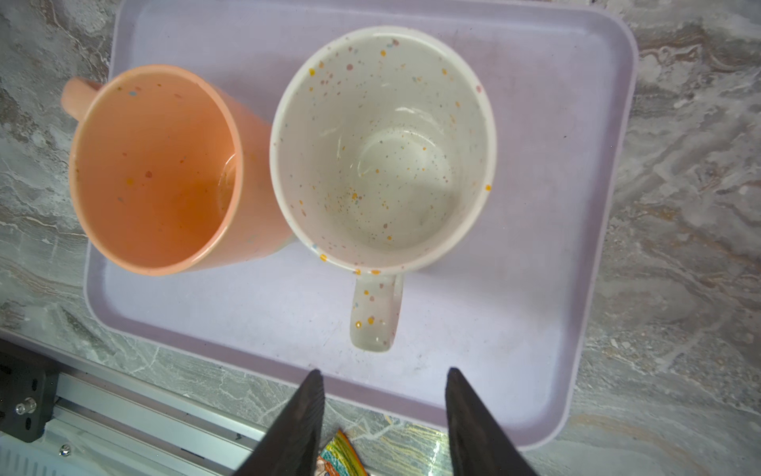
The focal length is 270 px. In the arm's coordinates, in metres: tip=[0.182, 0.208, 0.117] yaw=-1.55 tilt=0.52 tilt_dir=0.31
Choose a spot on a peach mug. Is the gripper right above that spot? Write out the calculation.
Peach mug: pixel (173, 195)
Where the gripper would land: (404, 312)
Error right in the picture ~ -0.144 m
Error up in the picture ~ 0.074 m
Picture right, in the arm's axes = (cos(yaw), sin(yaw)) = (cos(-1.55), sin(-1.55)) = (0.021, -1.000)
Picture up, in the arm's axes = (-sin(yaw), cos(yaw)) = (1.000, 0.021)
Move = error right * picture right + error up * picture up = -0.144 * (0.021, -1.000) + 0.074 * (1.000, 0.021) = (0.071, 0.146) m
Target = tip + move = (0.182, 0.208) + (0.071, 0.146) = (0.253, 0.354) m
Length of the move = sqrt(0.071**2 + 0.146**2) = 0.162 m
Lined up (within 0.02 m)? 0.162 >= 0.02, so no
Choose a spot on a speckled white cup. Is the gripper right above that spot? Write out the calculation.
Speckled white cup: pixel (384, 144)
Where the gripper would land: (404, 312)
Error right in the picture ~ -0.014 m
Error up in the picture ~ 0.112 m
Picture right, in the arm's axes = (cos(yaw), sin(yaw)) = (cos(-1.55), sin(-1.55)) = (0.021, -1.000)
Picture up, in the arm's axes = (-sin(yaw), cos(yaw)) = (1.000, 0.021)
Move = error right * picture right + error up * picture up = -0.014 * (0.021, -1.000) + 0.112 * (1.000, 0.021) = (0.112, 0.016) m
Target = tip + move = (0.182, 0.208) + (0.112, 0.016) = (0.294, 0.224) m
Length of the move = sqrt(0.112**2 + 0.016**2) = 0.113 m
Lined up (within 0.02 m)? 0.113 >= 0.02, so no
